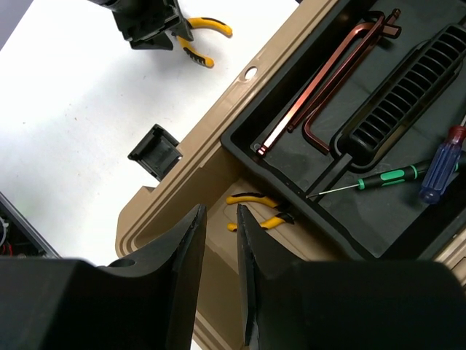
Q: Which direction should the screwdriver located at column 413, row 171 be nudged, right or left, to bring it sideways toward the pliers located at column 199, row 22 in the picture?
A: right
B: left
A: B
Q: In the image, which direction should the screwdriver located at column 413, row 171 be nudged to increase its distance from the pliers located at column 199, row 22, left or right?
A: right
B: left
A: A
